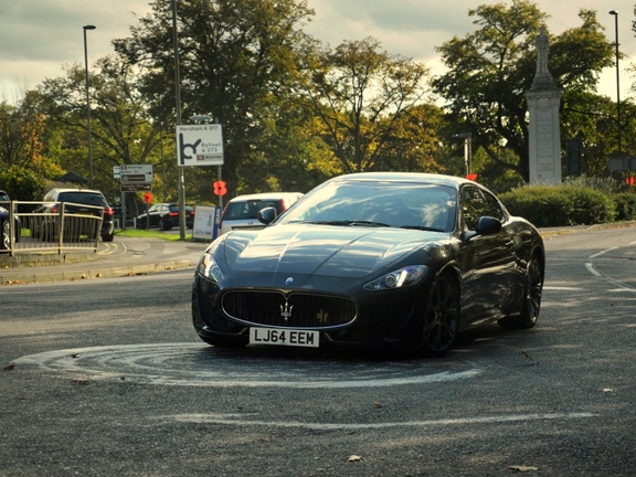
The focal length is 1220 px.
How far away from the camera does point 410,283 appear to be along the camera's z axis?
8.91 m

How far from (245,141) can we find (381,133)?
32.3ft

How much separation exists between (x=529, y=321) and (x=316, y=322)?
3.48m

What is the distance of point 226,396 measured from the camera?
7173 millimetres

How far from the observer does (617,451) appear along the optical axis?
557 cm

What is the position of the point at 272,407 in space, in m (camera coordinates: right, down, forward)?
(-0.26, 0.94, 6.79)

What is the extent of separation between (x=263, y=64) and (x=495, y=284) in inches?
2425

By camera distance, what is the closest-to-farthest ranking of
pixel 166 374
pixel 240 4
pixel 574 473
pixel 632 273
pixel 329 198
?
pixel 574 473
pixel 166 374
pixel 329 198
pixel 632 273
pixel 240 4

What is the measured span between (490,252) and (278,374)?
3085 millimetres

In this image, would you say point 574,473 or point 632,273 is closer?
point 574,473

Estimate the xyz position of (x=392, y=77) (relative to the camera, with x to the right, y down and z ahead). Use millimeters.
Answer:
(4608, -9932, 75242)

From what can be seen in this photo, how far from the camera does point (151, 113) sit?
68830 millimetres

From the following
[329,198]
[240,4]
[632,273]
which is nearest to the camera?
[329,198]

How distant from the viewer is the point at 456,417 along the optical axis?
21.2ft

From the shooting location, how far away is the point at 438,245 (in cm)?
941

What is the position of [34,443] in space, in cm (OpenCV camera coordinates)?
(-134, 97, 576)

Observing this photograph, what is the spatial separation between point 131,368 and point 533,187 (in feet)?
157

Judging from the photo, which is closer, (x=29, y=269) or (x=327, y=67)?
(x=29, y=269)

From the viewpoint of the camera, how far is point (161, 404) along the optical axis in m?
6.87

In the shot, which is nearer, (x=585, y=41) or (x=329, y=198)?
(x=329, y=198)

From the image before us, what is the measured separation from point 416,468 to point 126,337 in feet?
19.3

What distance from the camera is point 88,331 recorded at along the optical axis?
1118 centimetres

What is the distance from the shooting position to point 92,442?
5771 millimetres
